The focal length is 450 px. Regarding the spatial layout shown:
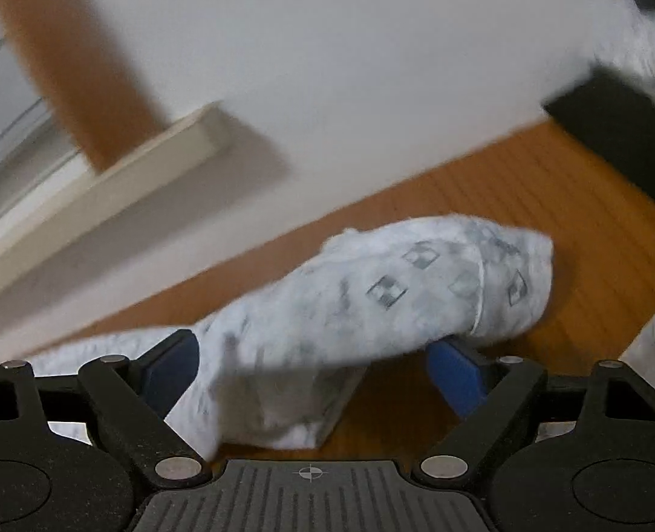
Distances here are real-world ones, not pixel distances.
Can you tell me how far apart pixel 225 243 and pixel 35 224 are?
160 millimetres

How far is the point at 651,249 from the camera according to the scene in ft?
0.533

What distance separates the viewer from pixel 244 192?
1.055 feet

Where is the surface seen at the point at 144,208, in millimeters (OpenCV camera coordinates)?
(-143, -43, 329)

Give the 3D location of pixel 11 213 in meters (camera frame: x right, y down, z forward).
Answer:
(-0.371, -0.054, 0.434)

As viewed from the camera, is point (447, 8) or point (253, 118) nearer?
point (447, 8)

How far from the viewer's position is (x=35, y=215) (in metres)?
0.374

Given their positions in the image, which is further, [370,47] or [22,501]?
[370,47]

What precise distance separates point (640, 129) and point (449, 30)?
13.6 centimetres

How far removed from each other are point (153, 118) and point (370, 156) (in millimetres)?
153

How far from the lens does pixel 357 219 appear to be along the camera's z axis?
0.308m

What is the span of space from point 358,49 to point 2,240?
0.424 meters

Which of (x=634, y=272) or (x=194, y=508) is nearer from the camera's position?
(x=194, y=508)

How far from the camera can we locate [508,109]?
11.20 inches

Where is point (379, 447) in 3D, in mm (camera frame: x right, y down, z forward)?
(21, 72, 167)

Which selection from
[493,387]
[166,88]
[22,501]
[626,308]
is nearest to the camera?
[22,501]

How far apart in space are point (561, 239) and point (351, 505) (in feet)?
0.616

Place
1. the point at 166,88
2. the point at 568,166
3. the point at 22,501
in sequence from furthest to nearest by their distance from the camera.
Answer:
the point at 166,88 > the point at 568,166 > the point at 22,501

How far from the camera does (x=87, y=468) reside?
0.055 m

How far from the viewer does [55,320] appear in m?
0.399

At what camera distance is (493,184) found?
0.860ft

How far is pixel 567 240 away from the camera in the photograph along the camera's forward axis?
0.196 m

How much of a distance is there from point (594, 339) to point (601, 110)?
16.3cm
